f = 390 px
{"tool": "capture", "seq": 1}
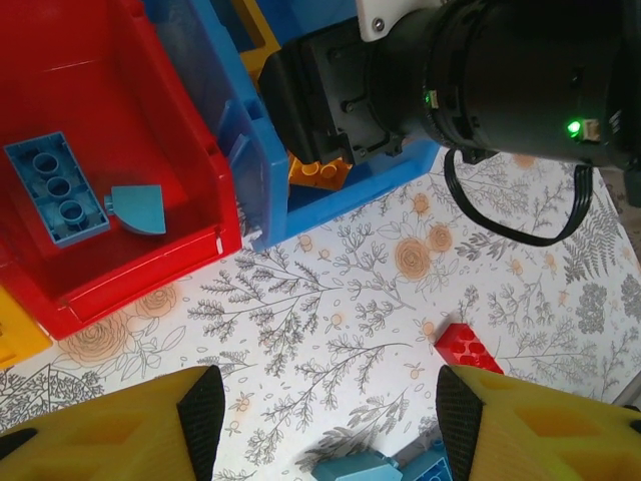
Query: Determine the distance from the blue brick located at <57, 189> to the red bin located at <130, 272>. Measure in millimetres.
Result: about 72 millimetres
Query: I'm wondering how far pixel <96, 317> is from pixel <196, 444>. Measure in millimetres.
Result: about 178 millimetres
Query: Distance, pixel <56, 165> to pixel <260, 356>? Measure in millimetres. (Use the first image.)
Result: about 184 millimetres
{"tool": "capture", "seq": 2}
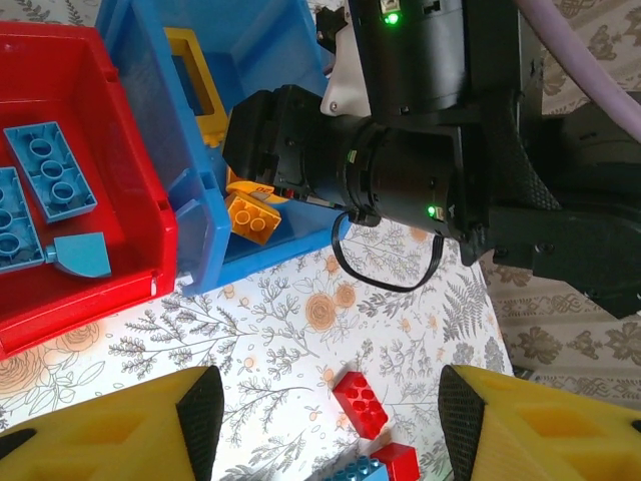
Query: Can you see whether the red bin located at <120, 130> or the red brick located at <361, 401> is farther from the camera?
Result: the red brick
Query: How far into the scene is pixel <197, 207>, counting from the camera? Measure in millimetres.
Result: about 247 millimetres
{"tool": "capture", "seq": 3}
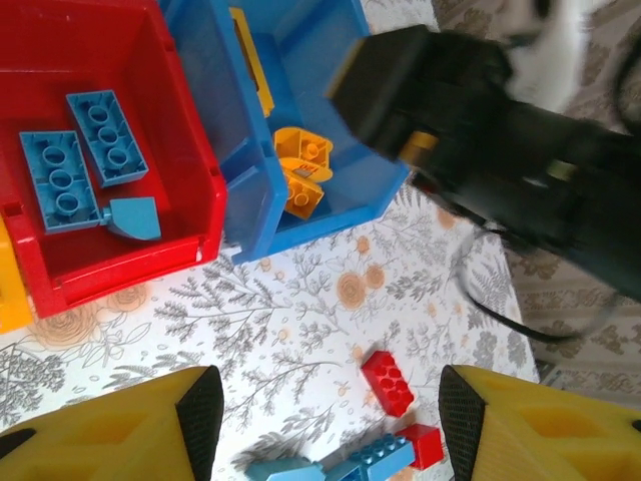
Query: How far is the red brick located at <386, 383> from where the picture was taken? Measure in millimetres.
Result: about 402 millimetres
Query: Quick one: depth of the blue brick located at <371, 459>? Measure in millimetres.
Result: about 360 millimetres
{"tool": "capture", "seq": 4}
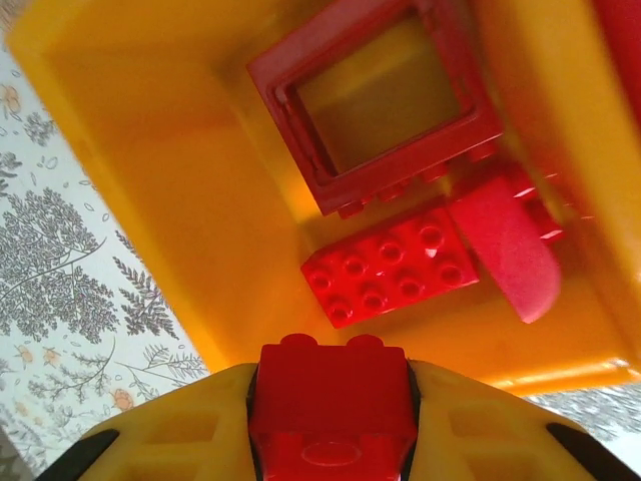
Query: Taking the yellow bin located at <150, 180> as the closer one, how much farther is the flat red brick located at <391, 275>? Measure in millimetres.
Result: about 36 millimetres
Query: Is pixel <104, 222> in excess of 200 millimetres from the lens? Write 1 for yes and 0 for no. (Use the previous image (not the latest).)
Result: 1
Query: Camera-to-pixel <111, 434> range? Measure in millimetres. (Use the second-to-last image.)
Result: about 71 millimetres
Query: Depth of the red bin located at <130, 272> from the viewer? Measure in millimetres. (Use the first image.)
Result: about 223 millimetres
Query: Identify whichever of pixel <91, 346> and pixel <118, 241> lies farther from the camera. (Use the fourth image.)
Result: pixel <91, 346>
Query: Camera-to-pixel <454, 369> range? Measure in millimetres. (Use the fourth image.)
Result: about 139 millimetres
